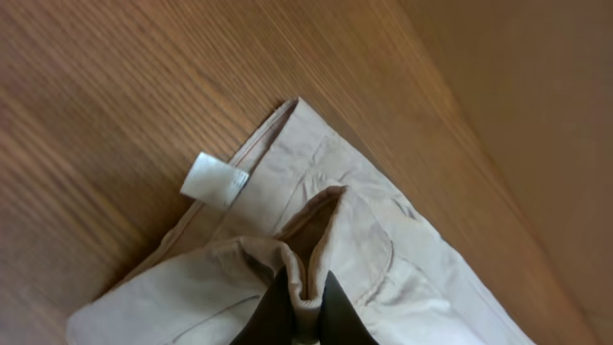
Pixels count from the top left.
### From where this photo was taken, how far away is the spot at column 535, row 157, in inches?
15.0 in

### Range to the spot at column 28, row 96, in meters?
0.202 m

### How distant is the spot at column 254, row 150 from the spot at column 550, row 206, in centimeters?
40.5 cm

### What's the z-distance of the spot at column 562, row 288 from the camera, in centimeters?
48.7 cm

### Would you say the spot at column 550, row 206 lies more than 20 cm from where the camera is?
Yes

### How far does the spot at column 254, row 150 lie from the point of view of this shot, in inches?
10.7 in

